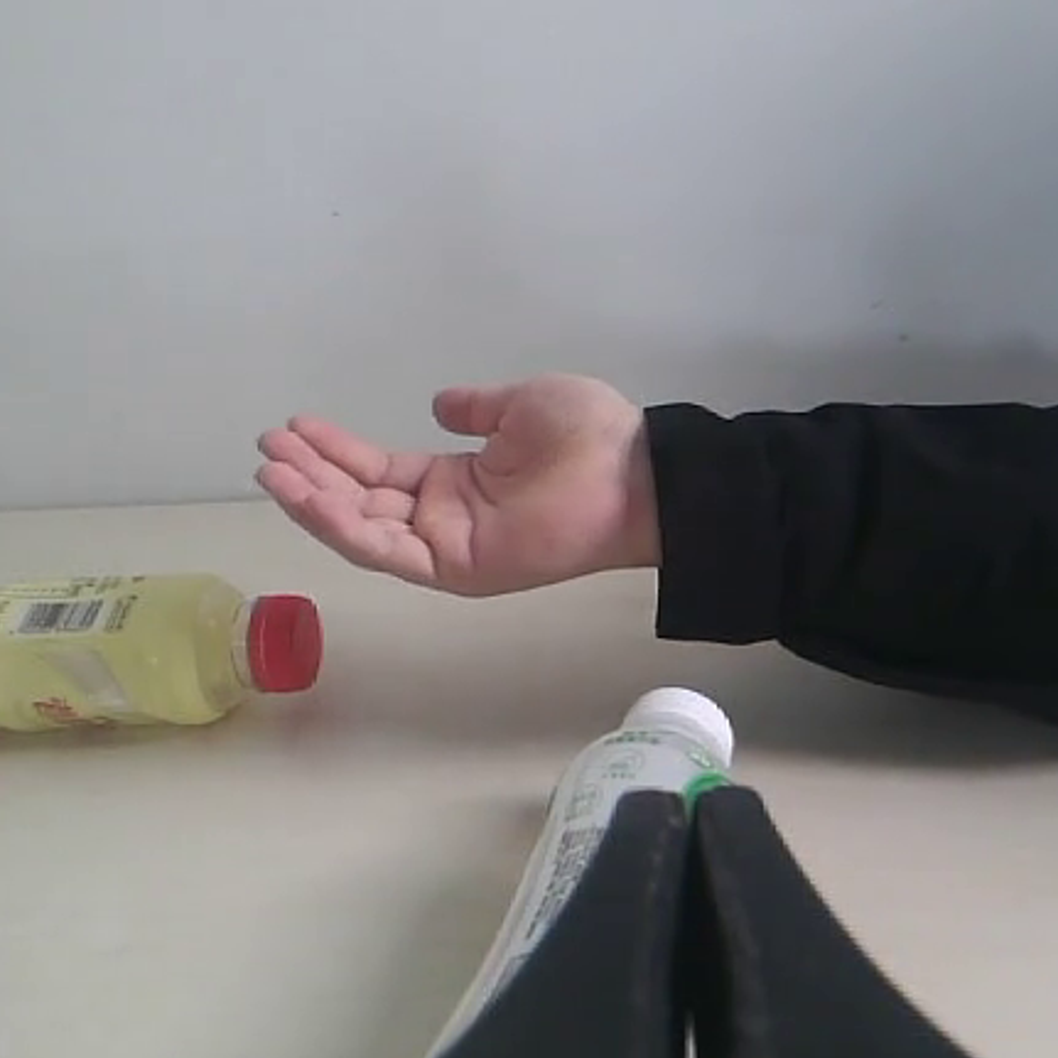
Would turning the camera right swing it toward or away from the red cap seen at (288, 627)?
Answer: away from
Counting pixel columns from the left edge, does the yellow bottle seen at (30, 656) sit in a lower-numbered column than the red cap seen at (288, 627)?
Answer: yes
If the yellow bottle seen at (30, 656) were slid sideways to the nearer side edge of the photo, which edge would it reach, right or left?
Answer: left
